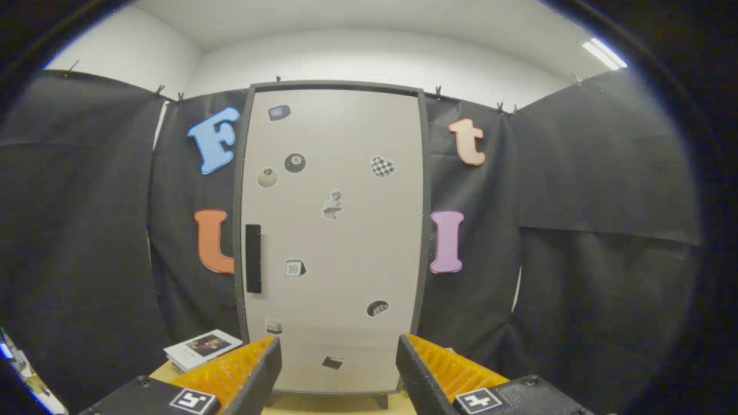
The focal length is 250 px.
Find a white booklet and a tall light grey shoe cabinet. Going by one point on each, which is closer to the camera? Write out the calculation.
White booklet: pixel (202, 348), depth ≈ 66.3 cm
Tall light grey shoe cabinet: pixel (333, 233), depth ≈ 44.2 cm
Compare the depths: 44.2 < 66.3
Answer: tall light grey shoe cabinet
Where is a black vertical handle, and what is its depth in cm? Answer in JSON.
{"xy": [253, 258], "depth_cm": 44.2}
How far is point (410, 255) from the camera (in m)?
0.446
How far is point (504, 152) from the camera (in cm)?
88.8
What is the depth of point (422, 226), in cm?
44.0
